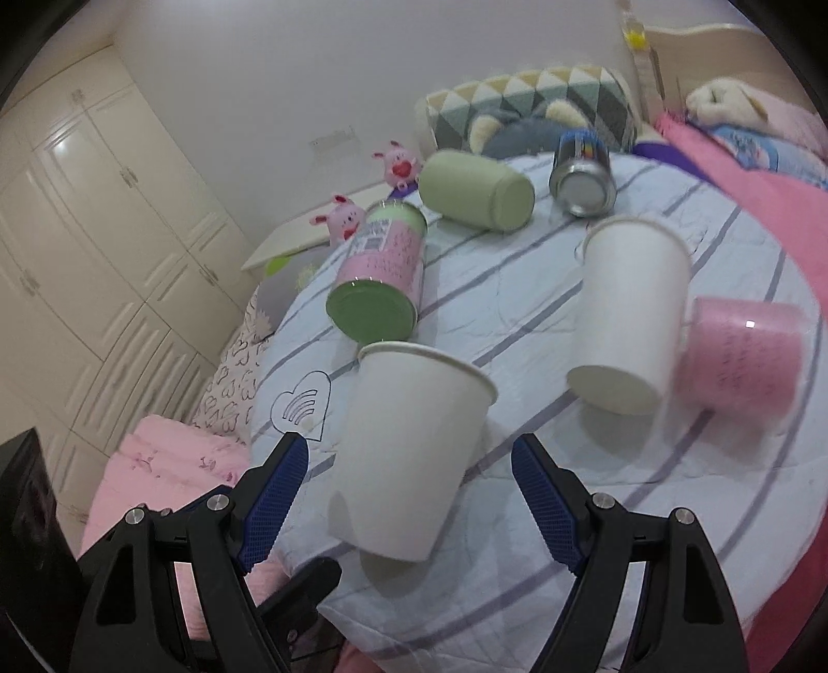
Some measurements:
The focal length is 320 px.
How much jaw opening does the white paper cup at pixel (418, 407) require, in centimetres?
Probably around 5.6 cm.
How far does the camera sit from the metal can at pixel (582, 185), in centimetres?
About 22.0 cm.
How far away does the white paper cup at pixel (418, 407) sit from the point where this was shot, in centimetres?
Estimated at 12.5 cm.
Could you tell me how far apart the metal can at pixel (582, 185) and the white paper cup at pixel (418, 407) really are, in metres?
Close to 0.243 m.
